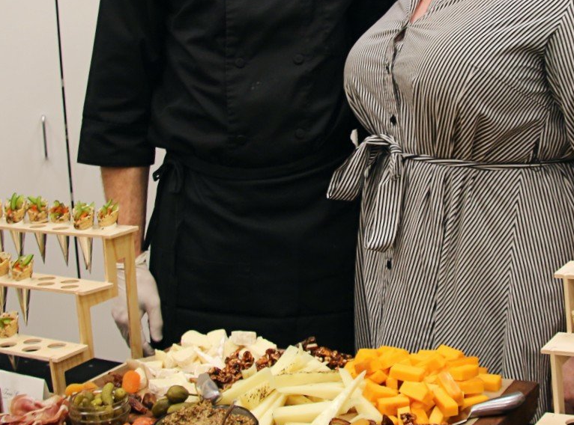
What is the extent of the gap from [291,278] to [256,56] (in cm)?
50

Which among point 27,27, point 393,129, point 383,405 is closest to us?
point 383,405

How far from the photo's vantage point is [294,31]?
204cm

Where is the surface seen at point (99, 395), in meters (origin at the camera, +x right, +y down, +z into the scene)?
(-0.30, 0.29, 1.54)

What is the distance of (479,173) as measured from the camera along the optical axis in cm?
170

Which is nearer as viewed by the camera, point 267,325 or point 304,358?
point 304,358

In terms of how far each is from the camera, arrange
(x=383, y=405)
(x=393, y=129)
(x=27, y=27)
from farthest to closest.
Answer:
(x=27, y=27) → (x=393, y=129) → (x=383, y=405)

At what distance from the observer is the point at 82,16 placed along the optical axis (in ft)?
11.9

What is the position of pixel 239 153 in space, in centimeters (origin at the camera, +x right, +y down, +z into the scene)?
(-10, -13, 204)

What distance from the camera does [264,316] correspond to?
6.98 ft

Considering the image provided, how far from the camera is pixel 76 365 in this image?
180 cm

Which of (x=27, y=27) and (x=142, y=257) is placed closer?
(x=142, y=257)

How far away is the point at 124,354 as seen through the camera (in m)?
4.03

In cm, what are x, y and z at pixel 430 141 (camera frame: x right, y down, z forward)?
(27, -13, 173)

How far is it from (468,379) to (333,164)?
72 centimetres

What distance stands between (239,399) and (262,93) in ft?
2.40

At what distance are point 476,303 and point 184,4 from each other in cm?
91

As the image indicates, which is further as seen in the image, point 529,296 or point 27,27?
point 27,27

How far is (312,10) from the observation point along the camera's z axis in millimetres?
2048

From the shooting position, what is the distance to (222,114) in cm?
203

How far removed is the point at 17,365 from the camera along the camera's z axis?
2071 millimetres

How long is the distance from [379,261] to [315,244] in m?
0.26

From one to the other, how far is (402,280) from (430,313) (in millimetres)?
81
